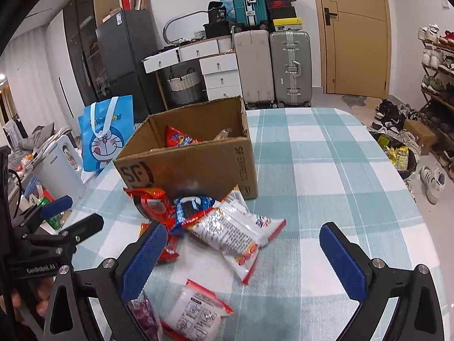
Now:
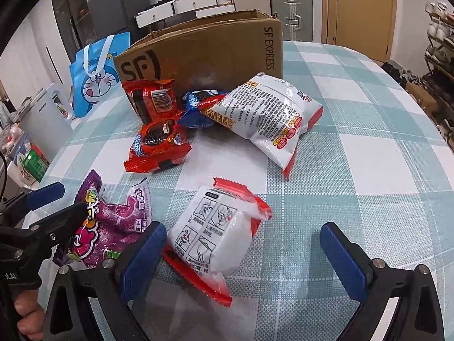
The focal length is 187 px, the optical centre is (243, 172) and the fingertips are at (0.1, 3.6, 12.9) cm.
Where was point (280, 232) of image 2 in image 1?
[236, 321]
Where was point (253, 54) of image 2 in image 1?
[228, 170]
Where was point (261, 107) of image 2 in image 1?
[225, 236]
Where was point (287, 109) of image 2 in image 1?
[245, 238]
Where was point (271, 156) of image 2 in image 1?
[234, 269]
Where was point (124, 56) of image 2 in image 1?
[122, 162]
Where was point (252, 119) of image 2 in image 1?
[219, 244]
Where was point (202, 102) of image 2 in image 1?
[186, 221]
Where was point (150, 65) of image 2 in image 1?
[144, 172]
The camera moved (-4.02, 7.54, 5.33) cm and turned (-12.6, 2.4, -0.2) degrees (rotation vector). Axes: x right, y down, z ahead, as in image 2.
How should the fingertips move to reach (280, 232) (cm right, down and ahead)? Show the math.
Match in image 1: (236, 321)
Lens distortion: large, but it mostly cancels out here
Without the rotation = (236, 321) rotated by (12.6, -2.4, 0.2) degrees = (229, 263)
Shift in x = 229 - 280 = -51 px
Pixels from centre = 229 - 243 = -14 px
Depth = (focal length × move right - pixels from centre × move ahead) / shift = (187 × (-4.02) - (-14) × 5.33) / (-51) = (-751.74 - (-74.62)) / (-51) = -677.12 / (-51) = 13.3 cm
Right of the camera ≈ 2.7 cm
Down from the camera ≈ 4.5 cm
Offset = (right, down, depth) - fingertips = (2.7, 4.5, 13.3) - (0.1, 3.6, 12.9) = (2.6, 0.9, 0.4) cm
Between the fingers? maybe
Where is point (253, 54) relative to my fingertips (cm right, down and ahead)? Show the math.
Match in image 1: (228, 170)
Lens distortion: too large to triangulate
Depth by eye ≈ 17.7 cm
Right of the camera ≈ 1.1 cm
Down from the camera ≈ -13.0 cm
Offset = (right, down, depth) - fingertips = (1.1, -13.0, 17.7) - (0.1, 3.6, 12.9) = (1.0, -16.6, 4.8) cm
Between the fingers? no
